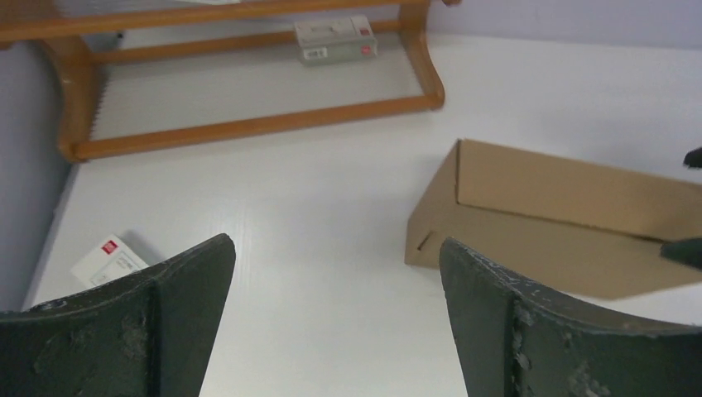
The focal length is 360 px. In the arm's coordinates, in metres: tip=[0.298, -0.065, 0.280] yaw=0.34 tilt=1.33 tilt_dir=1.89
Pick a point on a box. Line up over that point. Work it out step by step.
Box: pixel (334, 40)
Spot straight below the gripper: (323, 321)
Offset right in the image ≈ -0.002 m
Offset up in the image ≈ 0.374 m
Image right, in the arm's axes = (cos(yaw), sin(yaw)) = (cos(0.34), sin(0.34)) = (0.943, 0.333)
Image up, in the arm's axes = (-sin(yaw), cos(yaw)) = (-0.333, 0.943)
Move = offset right · image right + offset up · image up = -0.002 · (0.943, 0.333) + 0.374 · (-0.333, 0.943) = (-0.126, 0.352) m
Target = tip + move = (0.298, -0.065) + (-0.126, 0.352) = (0.172, 0.287) m
Length of the move = √((-0.126)² + 0.352²) = 0.374 m
Lined up already (within 0.02 m)? 0.374 ≥ 0.02, so no
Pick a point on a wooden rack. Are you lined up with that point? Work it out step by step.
Wooden rack: pixel (32, 18)
Spot straight below the gripper: (323, 321)
Offset right in the image ≈ -0.298 m
Offset up in the image ≈ 0.256 m
Image right, in the arm's axes = (cos(yaw), sin(yaw)) = (cos(0.34), sin(0.34)) = (0.943, 0.333)
Image up, in the arm's axes = (-sin(yaw), cos(yaw)) = (-0.333, 0.943)
Move = offset right · image right + offset up · image up = -0.298 · (0.943, 0.333) + 0.256 · (-0.333, 0.943) = (-0.366, 0.142) m
Target = tip + move = (0.298, -0.065) + (-0.366, 0.142) = (-0.068, 0.077) m
Length of the move = √((-0.366)² + 0.142²) = 0.393 m
Lined up (within 0.02 m)? 0.393 ≥ 0.02, so no
